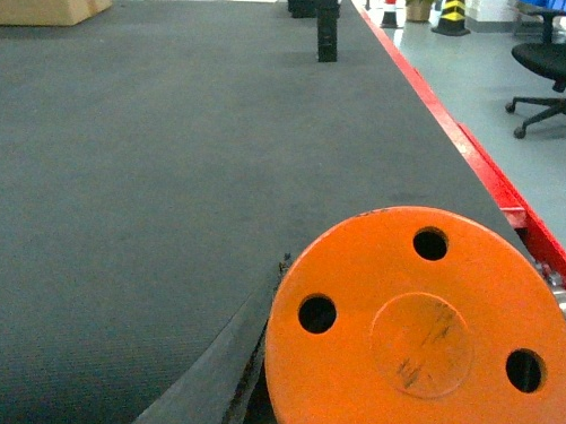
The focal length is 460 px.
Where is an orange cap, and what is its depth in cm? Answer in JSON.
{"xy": [420, 328], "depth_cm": 6.4}
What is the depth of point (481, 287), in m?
0.066
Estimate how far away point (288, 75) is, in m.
0.878
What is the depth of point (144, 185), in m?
0.523
